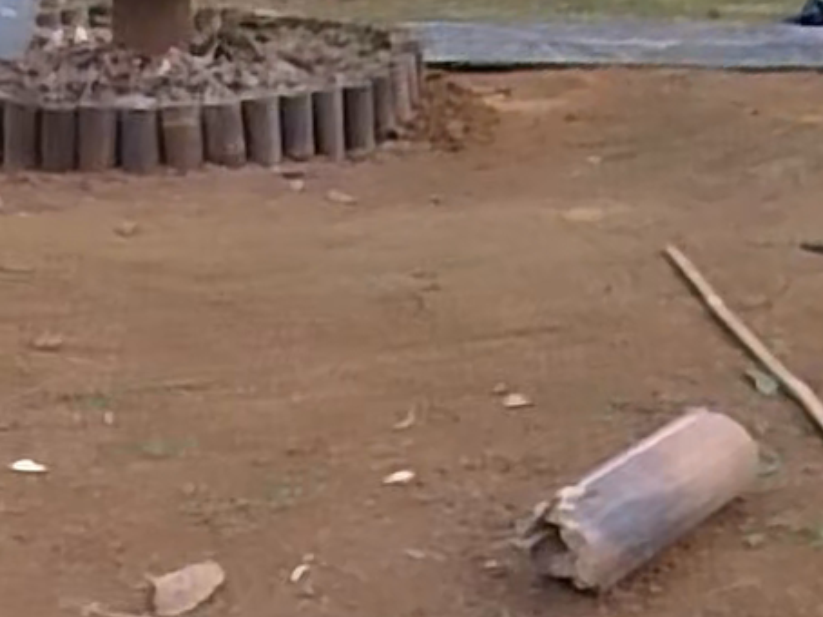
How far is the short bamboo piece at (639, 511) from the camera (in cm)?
139.4
